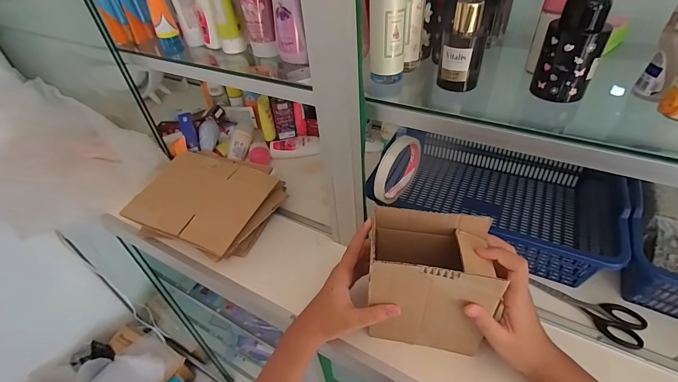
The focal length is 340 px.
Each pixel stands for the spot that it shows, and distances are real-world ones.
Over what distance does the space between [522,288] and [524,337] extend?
0.167 feet

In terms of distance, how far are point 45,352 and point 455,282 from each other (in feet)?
5.213

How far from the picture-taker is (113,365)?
4.007 ft

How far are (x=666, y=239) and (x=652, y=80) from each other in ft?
0.653

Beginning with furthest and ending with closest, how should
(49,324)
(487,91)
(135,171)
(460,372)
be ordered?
(49,324)
(135,171)
(487,91)
(460,372)

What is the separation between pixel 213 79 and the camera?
0.804 m

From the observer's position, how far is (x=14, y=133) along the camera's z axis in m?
0.744

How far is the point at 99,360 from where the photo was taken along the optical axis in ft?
3.942

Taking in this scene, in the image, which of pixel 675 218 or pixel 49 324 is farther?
pixel 49 324

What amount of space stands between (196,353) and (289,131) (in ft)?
3.404

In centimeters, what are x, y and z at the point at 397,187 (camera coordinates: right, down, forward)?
(7.9, -0.5, 45.5)

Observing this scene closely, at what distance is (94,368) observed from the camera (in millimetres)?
1196

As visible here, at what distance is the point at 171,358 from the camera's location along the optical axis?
126.7cm

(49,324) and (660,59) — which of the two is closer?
(660,59)

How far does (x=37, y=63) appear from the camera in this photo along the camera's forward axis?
867mm

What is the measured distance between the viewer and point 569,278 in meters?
0.465

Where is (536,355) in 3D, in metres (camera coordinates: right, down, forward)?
(0.207, 0.172, 0.354)

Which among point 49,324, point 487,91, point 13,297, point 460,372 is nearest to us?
point 460,372

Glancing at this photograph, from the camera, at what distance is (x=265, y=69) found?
767 mm

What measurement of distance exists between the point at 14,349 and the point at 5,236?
0.484 metres

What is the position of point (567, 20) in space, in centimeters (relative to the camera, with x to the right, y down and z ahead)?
(22.1, -16.4, 32.3)

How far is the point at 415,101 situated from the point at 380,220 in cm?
19.5

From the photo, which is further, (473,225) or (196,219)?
(196,219)
